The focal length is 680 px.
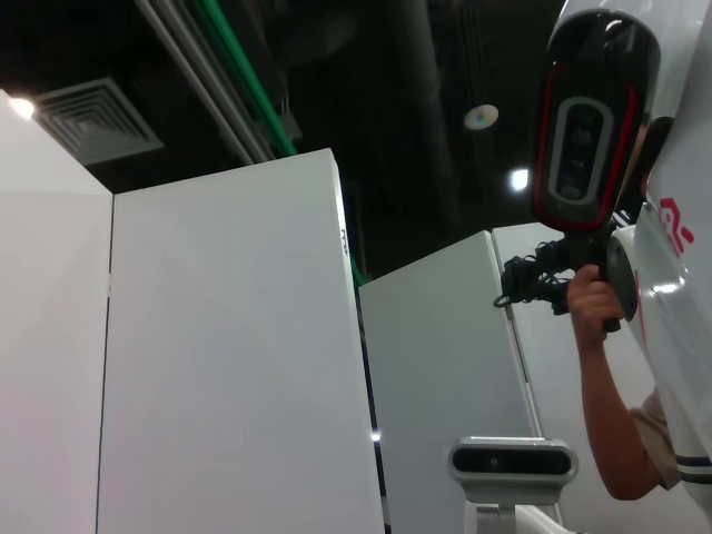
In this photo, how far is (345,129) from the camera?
338.5cm

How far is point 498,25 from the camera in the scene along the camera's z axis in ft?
10.270

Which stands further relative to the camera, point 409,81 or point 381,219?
point 381,219

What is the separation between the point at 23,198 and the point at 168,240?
0.735 feet

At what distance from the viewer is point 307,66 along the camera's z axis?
293.1 centimetres

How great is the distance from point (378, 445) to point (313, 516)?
68.7 centimetres

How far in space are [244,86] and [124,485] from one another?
1.910 meters

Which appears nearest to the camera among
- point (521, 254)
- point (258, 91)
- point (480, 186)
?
point (521, 254)

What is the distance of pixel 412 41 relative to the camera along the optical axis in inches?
108.80

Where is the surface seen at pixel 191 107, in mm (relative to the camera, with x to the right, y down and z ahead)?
(-633, -659, 2753)

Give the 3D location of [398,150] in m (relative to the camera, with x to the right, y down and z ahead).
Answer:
(0.266, -0.634, 3.592)

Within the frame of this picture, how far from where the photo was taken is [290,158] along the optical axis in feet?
3.653

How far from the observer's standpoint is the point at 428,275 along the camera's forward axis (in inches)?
62.55

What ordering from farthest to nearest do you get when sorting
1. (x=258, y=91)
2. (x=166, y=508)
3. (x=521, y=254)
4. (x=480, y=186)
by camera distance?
(x=480, y=186), (x=258, y=91), (x=521, y=254), (x=166, y=508)

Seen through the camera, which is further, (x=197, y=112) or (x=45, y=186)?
(x=197, y=112)

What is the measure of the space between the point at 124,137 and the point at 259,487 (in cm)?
234.9

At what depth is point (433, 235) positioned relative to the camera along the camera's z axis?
433.3 centimetres

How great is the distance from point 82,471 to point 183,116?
2.134 meters

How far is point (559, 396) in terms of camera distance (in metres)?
1.320

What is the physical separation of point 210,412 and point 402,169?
297.4cm

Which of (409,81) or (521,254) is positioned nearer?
(521,254)

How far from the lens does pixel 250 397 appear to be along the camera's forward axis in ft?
3.102

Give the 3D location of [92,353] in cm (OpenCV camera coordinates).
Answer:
(-36.8, 12.0, 98.3)
